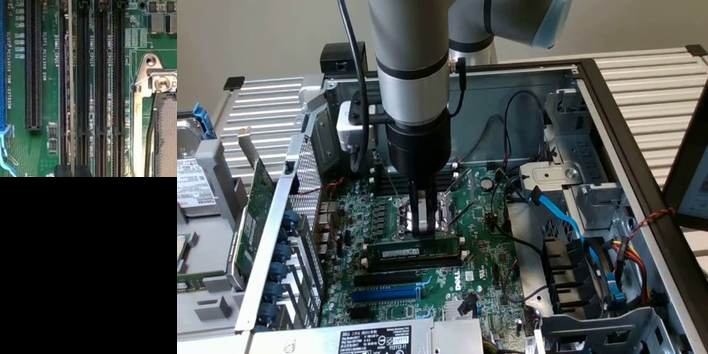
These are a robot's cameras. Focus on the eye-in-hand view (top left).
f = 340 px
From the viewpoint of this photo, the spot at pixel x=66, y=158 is 20 cm away.
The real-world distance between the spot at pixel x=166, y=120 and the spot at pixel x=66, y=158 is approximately 6 cm.
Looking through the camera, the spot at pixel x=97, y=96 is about 20 cm away.
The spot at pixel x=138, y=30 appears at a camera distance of 20 cm.
